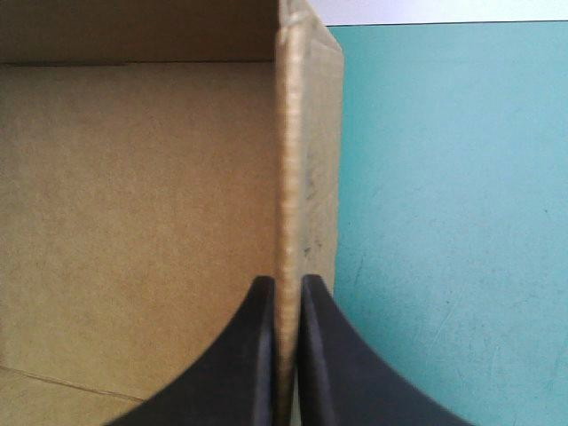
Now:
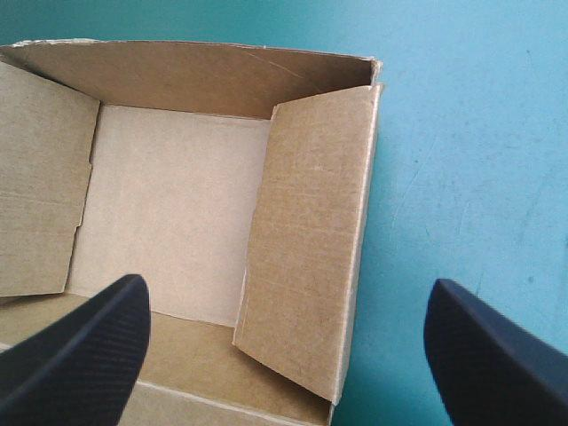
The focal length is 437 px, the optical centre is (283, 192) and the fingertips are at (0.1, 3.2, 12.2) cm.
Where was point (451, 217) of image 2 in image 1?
[482, 360]
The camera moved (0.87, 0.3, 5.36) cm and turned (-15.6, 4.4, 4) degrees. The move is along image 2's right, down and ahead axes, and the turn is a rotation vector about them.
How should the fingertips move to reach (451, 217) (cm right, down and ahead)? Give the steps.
Same point in image 1: (482, 360)
Lens distortion: small, but the parallax is too slight for a reliable depth
Depth: about 33.2 cm
Right of the camera = (x - centre x) * depth / focal length = (451 - 283) * 33.2 / 437 = 12.8 cm
Down from the camera = (y - centre y) * depth / focal length = (217 - 192) * 33.2 / 437 = 1.9 cm
From the fingertips = (right, down, depth) - fingertips = (12.8, 1.9, 33.2) - (0.1, 3.2, 12.2) = (12.7, -1.3, 21.0) cm
If I closed now, would that point be between the fingertips? no
